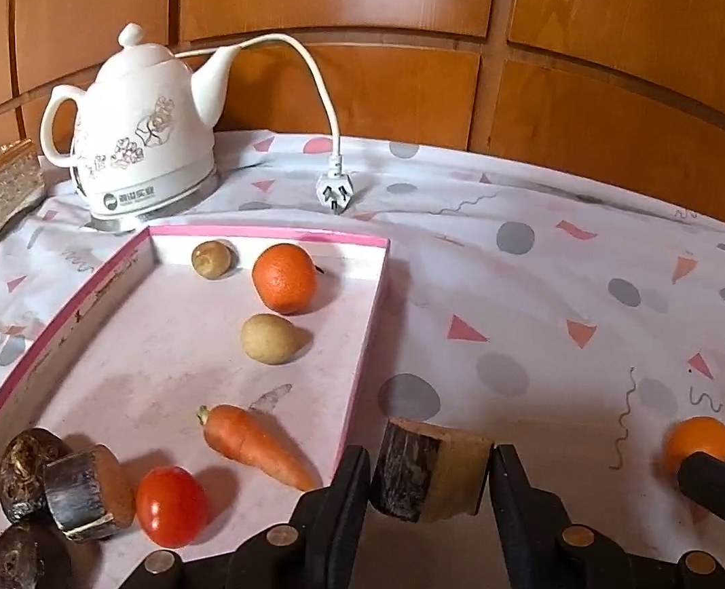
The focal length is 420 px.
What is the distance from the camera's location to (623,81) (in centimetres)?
35.2

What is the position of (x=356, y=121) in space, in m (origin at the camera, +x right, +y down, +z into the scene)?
(-0.013, -0.198, 0.451)

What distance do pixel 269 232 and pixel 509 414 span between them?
18.6 cm

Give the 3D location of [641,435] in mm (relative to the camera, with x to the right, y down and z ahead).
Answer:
(148, 73, 177)

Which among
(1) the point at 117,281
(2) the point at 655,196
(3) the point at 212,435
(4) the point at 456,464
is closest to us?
(4) the point at 456,464

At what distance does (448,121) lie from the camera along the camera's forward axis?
430mm

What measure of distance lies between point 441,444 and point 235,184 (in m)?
0.38

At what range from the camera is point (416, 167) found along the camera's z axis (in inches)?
16.62

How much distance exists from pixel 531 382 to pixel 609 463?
0.06 m

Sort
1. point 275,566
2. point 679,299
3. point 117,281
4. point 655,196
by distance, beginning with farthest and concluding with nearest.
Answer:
point 655,196 > point 679,299 > point 117,281 > point 275,566

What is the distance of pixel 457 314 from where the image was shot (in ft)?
0.82

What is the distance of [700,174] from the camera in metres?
0.37

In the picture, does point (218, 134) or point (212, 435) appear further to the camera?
point (218, 134)

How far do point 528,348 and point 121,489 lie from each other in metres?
0.22

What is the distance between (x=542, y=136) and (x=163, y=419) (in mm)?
444

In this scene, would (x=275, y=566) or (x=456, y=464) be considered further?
(x=456, y=464)

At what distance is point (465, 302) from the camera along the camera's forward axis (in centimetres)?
26.0

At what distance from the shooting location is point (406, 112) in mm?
433

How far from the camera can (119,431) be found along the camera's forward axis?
6.77 inches

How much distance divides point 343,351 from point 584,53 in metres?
0.40

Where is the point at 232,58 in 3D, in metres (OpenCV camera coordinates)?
(-0.133, -0.230, 0.346)

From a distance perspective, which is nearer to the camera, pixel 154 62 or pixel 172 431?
pixel 172 431

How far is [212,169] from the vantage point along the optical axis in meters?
0.41
